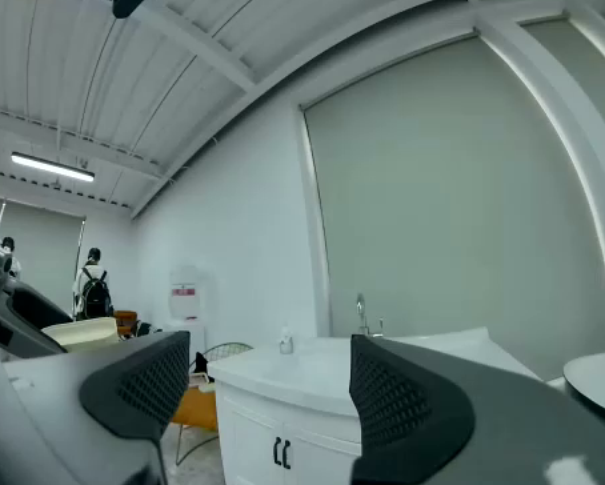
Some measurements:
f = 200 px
* **nearer item, the sink at x=341, y=375 vs point x=188, y=203:** The sink at x=341, y=375
* **nearer item, point x=141, y=301 vs point x=424, y=141:** Point x=424, y=141
* **nearer item, point x=228, y=268 vs point x=135, y=144:** Point x=228, y=268
* **point x=261, y=128 depth:** 1.50 m
* **point x=276, y=117 observed depth:** 1.43 m
* **estimated 3D distance, the sink at x=341, y=375 to point x=261, y=128:** 1.71 m
* **point x=188, y=203 to point x=135, y=144 dist:** 1.08 m
